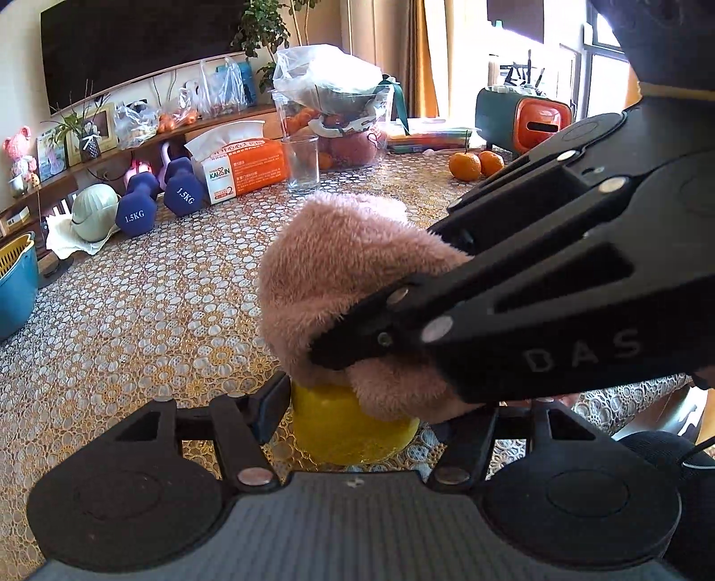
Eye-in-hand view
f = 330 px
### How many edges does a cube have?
A cube has twelve edges.

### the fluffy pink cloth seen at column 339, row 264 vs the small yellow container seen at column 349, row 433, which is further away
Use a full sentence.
Comparing the fluffy pink cloth seen at column 339, row 264 with the small yellow container seen at column 349, row 433, the object at greater depth is the small yellow container.

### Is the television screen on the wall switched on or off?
Switched off

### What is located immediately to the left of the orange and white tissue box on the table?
A pair of dark blue dumbbells is next to the tissue box on its left.

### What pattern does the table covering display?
The table covering displays a dense pattern of small, rounded floral or circular shapes.

